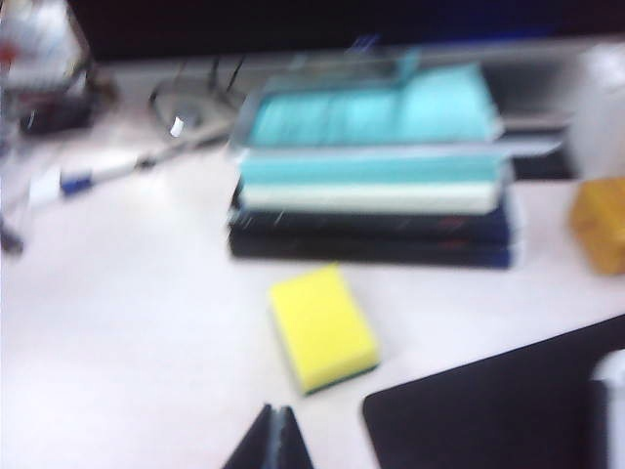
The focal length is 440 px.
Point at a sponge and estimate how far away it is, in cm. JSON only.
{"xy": [328, 339], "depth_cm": 36.6}
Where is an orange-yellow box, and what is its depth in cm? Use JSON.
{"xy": [598, 214], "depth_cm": 40.9}
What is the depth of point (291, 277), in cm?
45.8
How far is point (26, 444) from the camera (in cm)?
35.9
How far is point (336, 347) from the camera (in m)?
0.361
